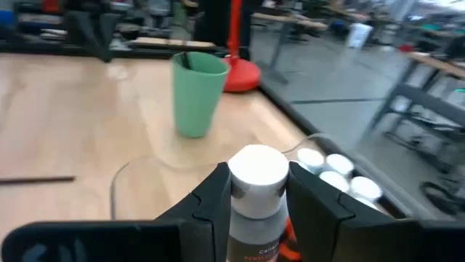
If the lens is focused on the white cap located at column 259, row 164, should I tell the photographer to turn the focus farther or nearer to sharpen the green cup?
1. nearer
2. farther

2

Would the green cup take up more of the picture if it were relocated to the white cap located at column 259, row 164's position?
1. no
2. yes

2

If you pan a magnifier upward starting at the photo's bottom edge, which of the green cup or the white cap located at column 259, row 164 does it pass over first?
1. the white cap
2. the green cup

1

